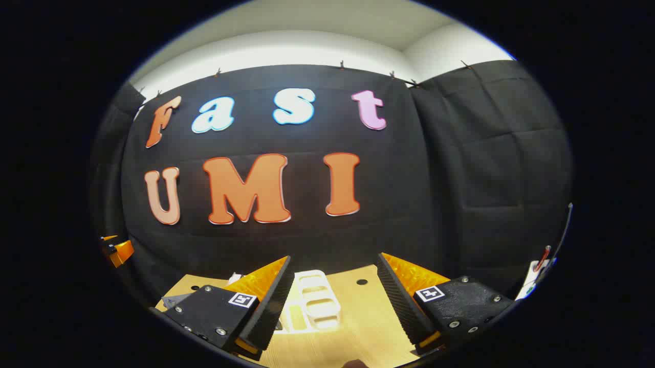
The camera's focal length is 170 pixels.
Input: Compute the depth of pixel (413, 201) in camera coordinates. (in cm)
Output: Looks like 83.5 cm.
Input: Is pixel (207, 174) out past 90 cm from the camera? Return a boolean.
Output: false
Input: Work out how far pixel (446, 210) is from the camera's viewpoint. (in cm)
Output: 77.2 cm or so.
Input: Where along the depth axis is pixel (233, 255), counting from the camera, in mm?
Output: 592 mm.
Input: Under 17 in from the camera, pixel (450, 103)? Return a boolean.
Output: false
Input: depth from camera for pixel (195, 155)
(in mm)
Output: Maybe 539 mm.
